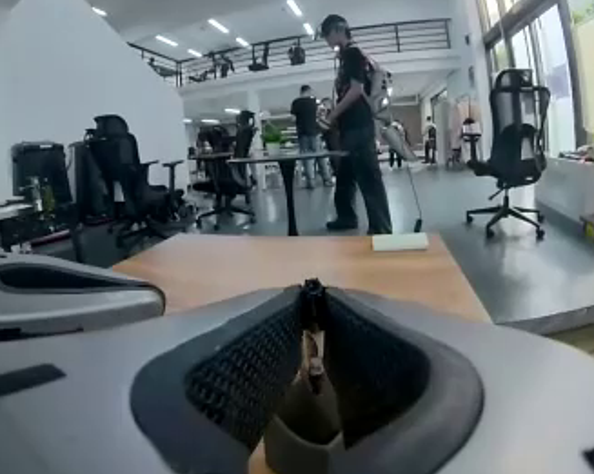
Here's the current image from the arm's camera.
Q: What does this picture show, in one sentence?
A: It shows a gripper's view across a wooden tabletop holding a pale block, with people and office chairs in a large, bright room behind it.
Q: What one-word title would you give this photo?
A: Workspace
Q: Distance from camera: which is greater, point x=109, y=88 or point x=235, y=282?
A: point x=109, y=88
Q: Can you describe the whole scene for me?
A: A grey gripper with dark textured inner surfaces fills the bottom of the view, over a light wooden tabletop with a flat, pale block near its far edge. Beyond it is a bright, open office-like space with black swivel chairs, a round-topped table and several people, one of them in a cap and dark clothes. There is a railed upper level at the back and large windows on the right.
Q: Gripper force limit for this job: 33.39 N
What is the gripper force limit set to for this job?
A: 33.39 N
